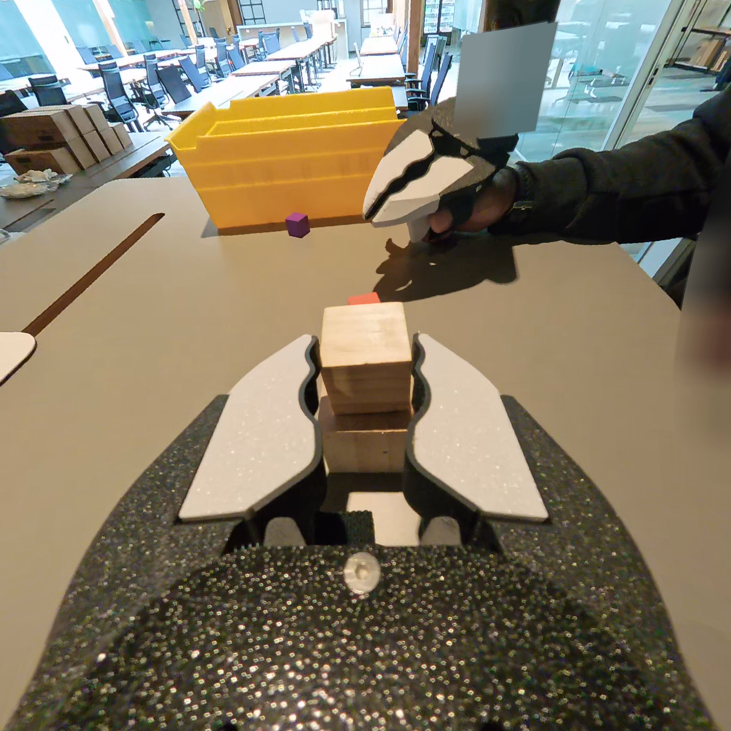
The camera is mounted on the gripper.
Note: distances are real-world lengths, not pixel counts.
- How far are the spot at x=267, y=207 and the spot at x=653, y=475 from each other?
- About 45.2 cm.
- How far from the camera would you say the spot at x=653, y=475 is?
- The depth is 17.7 cm.
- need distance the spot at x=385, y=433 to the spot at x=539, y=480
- 8.7 cm or so.
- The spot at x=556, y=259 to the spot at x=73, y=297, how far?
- 52.4 cm
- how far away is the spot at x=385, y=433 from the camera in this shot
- Around 15.1 cm.
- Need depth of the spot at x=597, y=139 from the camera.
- Roughly 286.7 cm.
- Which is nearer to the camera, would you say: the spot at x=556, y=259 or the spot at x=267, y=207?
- The spot at x=556, y=259 is closer.
